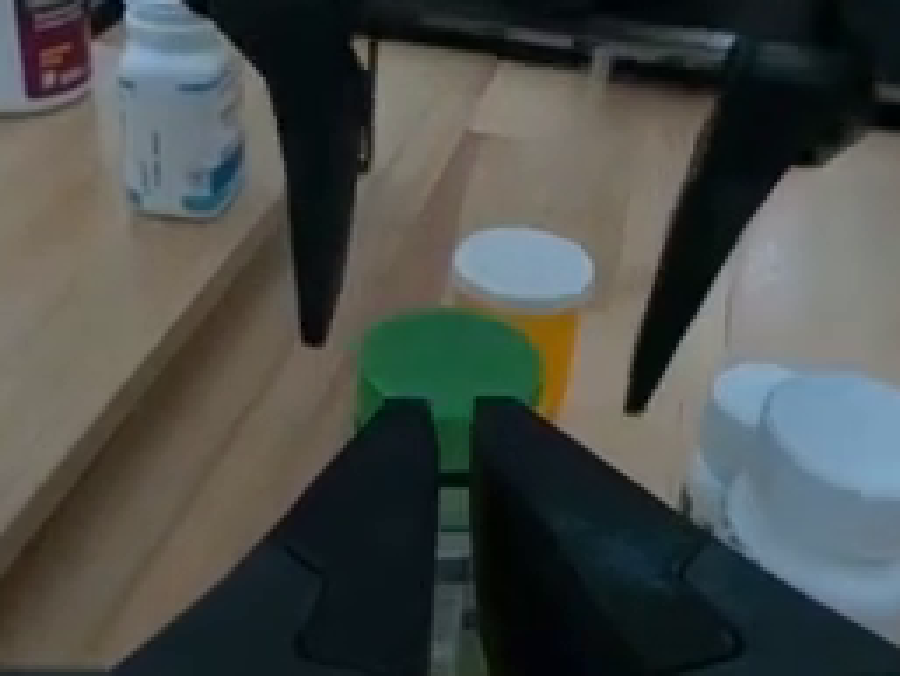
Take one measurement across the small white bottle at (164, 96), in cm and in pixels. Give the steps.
Physical span ≈ 4.3 cm
Opposite edges: (121, 99), (240, 92)
Span in pixels = sqrt((240 - 121)^2 + (99 - 92)^2) = 119 px
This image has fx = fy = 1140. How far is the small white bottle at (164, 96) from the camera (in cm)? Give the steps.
Distance = focal length * physical span / span in pixels = 1140 * 4.3 / 119 = 41.2 cm
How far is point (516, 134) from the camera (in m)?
0.61
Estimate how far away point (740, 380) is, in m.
0.32
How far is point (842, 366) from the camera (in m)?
0.44
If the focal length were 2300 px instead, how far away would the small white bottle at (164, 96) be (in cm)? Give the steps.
Distance = focal length * physical span / span in pixels = 2300 * 4.3 / 119 = 83.1 cm
